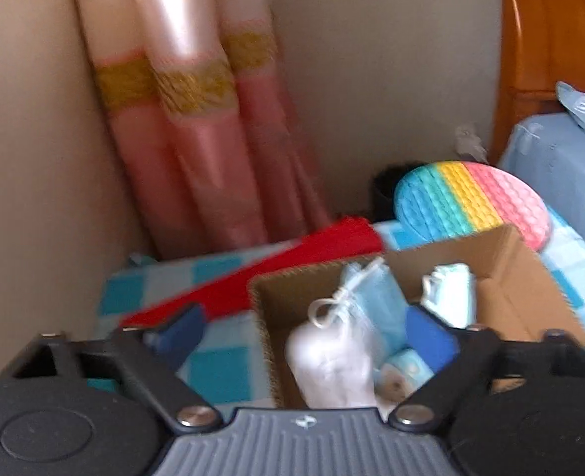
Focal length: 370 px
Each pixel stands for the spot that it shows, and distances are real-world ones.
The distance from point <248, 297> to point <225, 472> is 30.0 centimetres.
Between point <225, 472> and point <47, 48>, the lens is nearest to point <225, 472>.
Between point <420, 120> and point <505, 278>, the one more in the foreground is point <505, 278>.
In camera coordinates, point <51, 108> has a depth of 30.7 centimetres.
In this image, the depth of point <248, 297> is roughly 34.6 centimetres.
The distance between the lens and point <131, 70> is 39.2 centimetres.
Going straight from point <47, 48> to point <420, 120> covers 103.1 centimetres.
